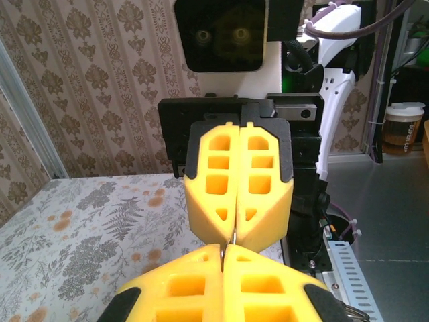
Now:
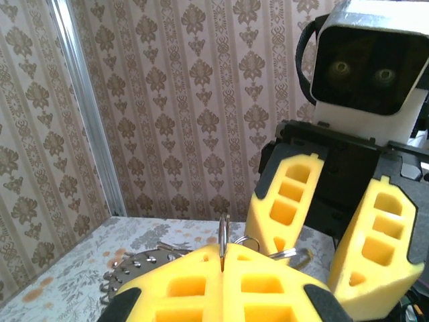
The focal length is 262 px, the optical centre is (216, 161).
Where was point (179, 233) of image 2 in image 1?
[127, 188]
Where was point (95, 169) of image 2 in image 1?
[22, 131]
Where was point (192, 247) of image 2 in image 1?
[141, 202]
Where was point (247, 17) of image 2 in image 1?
out of view
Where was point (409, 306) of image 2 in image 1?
[326, 226]
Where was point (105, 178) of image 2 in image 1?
[36, 139]
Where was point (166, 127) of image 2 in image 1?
[99, 80]
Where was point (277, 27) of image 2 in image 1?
out of view
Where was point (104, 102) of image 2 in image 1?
[18, 51]
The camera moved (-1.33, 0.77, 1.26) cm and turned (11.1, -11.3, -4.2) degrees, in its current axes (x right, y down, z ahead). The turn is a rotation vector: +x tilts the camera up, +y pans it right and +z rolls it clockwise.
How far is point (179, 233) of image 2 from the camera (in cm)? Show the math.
Same point in image 1: (127, 188)
Lens distortion: small
With the camera's turn undone = (127, 188) rotated by (-11.1, 11.3, 4.2) degrees = (176, 234)
Parallax in x = 176 − 179 = -3 px, too small to triangulate
Depth by eye ≈ 75.7 cm
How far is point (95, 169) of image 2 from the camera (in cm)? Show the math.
Same point in image 1: (22, 131)
Lens distortion: small
With the camera's turn undone = (22, 131) rotated by (-11.1, 11.3, 4.2) degrees = (94, 172)
Parallax in y = 172 − 169 = 3 px, too small to triangulate
Depth by eye ≈ 89.8 cm
